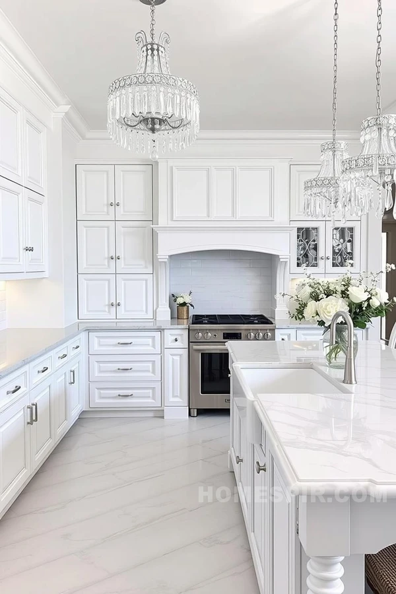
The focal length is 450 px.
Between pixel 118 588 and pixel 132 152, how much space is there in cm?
374

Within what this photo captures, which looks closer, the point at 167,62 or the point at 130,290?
the point at 167,62

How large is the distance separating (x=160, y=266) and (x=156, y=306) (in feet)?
1.39

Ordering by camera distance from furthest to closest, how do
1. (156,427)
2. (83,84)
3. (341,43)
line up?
(156,427)
(83,84)
(341,43)

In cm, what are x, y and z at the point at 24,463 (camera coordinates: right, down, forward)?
(-103, 99, 266)

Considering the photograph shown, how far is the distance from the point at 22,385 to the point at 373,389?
193 cm

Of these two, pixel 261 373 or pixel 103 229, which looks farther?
pixel 103 229

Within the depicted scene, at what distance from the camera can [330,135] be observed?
452cm

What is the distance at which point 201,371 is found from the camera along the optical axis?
14.0ft

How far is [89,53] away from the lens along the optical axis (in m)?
2.94

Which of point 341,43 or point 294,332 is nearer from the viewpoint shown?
point 341,43

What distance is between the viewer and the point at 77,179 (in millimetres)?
4496

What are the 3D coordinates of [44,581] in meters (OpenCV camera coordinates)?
(-0.69, 1.28, 2.00)

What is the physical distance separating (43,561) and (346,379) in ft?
5.48

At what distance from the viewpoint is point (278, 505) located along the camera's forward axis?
1.40m

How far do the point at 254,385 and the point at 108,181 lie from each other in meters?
2.99

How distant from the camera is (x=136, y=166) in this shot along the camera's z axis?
4.54 meters

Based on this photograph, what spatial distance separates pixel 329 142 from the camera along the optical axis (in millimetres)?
2598

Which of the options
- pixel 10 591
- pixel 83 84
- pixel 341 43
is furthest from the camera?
pixel 83 84

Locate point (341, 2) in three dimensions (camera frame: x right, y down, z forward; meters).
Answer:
(0.76, -1.56, 2.36)

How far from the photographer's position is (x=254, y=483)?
1.92 meters

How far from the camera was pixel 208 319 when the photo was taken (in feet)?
14.7

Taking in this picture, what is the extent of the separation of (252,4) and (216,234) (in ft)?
7.36
